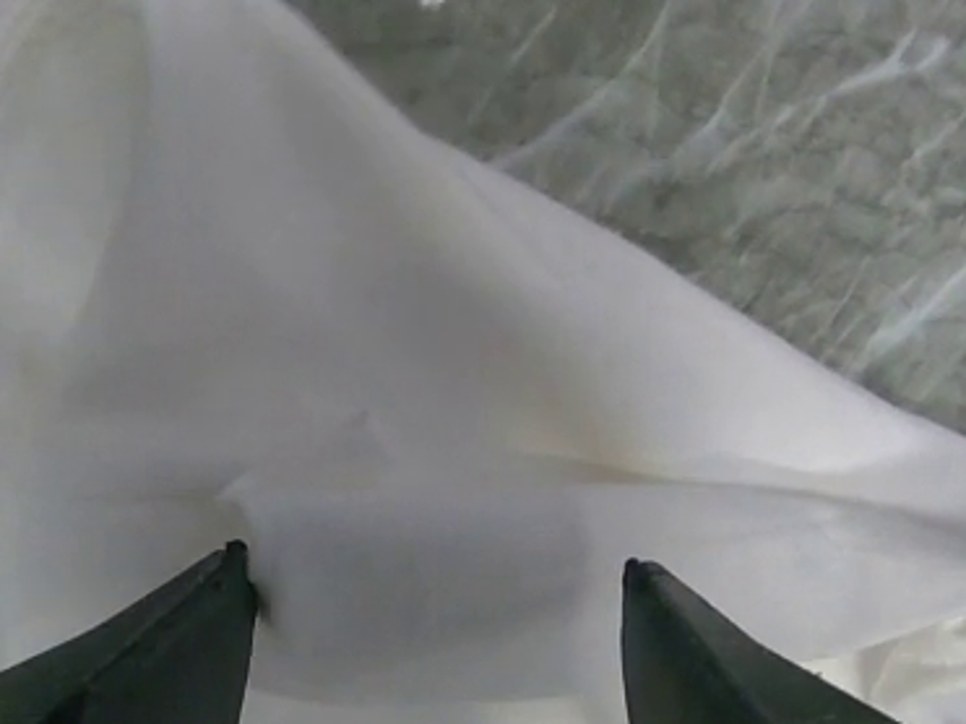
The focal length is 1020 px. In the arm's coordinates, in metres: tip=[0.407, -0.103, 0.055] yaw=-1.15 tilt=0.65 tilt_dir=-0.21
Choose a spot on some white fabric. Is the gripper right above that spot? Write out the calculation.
White fabric: pixel (141, 295)
Going straight down, the gripper lands at: (394, 529)
Offset right in the image: about -0.033 m
Offset up in the image: about 0.037 m
Image right, in the arm's axes = (cos(yaw), sin(yaw)) = (cos(-1.15), sin(-1.15)) = (0.408, -0.913)
Image up, in the arm's axes = (-sin(yaw), cos(yaw)) = (0.913, 0.408)
Move = offset right * image right + offset up * image up = -0.033 * (0.408, -0.913) + 0.037 * (0.913, 0.408) = (0.020, 0.045) m
Target = tip + move = (0.407, -0.103) + (0.020, 0.045) = (0.427, -0.058) m
Distance to move = sqrt(0.020^2 + 0.045^2) = 0.049 m
Lined up (within 0.02 m)? 0.049 >= 0.02, so no
